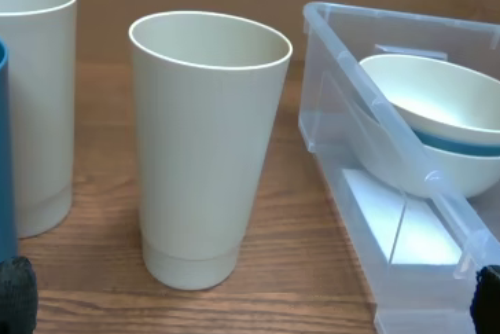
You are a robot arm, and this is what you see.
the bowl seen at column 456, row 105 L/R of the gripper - Right.
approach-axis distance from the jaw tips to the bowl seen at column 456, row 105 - 37 cm.
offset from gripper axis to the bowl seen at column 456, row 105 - Right 21 cm, down 12 cm.
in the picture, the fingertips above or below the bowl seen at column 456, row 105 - Below.
